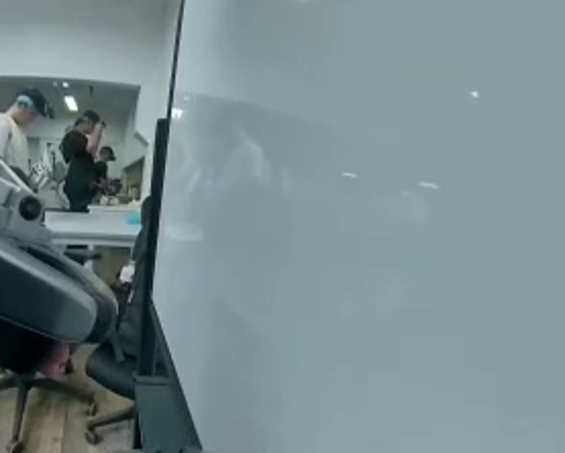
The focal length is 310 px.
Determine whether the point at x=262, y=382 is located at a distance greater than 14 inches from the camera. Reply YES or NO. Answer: NO
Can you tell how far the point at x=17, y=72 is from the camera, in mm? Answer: about 2290 millimetres
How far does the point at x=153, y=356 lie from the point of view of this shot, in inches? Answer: about 21.4 inches
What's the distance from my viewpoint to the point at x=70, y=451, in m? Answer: about 0.779 metres
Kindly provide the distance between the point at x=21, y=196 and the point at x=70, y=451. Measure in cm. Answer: about 124.3 centimetres
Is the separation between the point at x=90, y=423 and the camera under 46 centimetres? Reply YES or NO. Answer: NO
